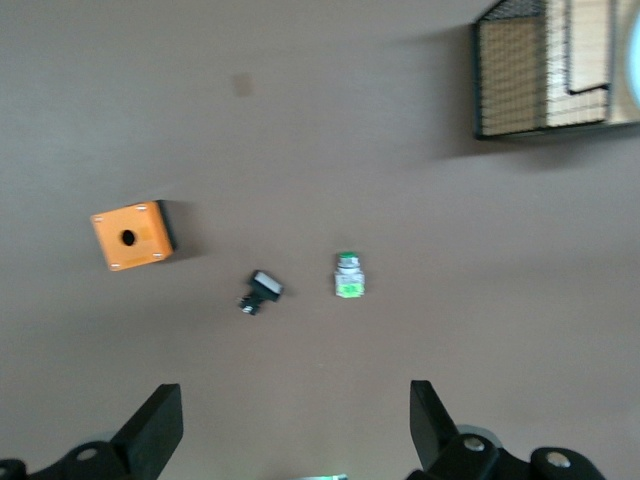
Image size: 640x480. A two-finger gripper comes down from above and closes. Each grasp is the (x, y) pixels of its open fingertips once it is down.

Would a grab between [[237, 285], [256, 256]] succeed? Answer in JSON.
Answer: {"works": false, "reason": "slips"}

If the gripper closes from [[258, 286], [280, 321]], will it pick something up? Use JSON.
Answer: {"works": false, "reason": "finger_hits_object"}

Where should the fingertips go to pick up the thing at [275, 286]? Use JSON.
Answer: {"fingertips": [[245, 264], [287, 303]]}

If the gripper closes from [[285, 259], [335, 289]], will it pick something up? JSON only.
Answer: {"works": false, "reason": "finger_hits_object"}

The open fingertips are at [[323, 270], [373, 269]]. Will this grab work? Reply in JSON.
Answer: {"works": true}

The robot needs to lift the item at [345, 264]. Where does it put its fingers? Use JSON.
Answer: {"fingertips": [[329, 272], [368, 271]]}

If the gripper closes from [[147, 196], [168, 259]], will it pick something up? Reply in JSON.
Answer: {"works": true}

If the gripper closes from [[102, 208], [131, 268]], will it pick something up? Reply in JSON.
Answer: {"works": true}

